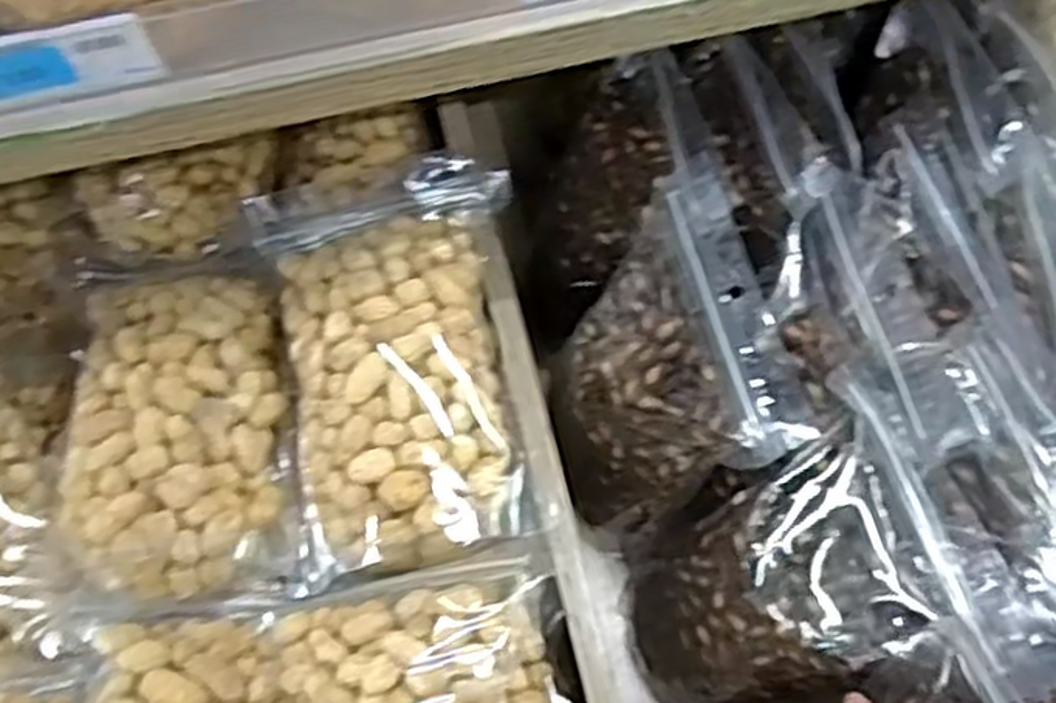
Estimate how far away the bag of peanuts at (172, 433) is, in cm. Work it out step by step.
Endpoints: (172, 273), (172, 597)
Actual size ≈ 16.9 cm
Size in pixels = 597 - 273 = 324 px
Focal length ≈ 1020 px
Distance from the camera = focal length × actual size / size in pixels = 1020 × 16.9 / 324 = 53.2 cm
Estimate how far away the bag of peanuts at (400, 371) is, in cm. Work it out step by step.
Endpoints: (374, 172), (438, 562)
Actual size ≈ 20.7 cm
Size in pixels = √((438 - 374)² + (562 - 172)²) = 395 px
Distance from the camera = focal length × actual size / size in pixels = 1020 × 20.7 / 395 = 53.5 cm
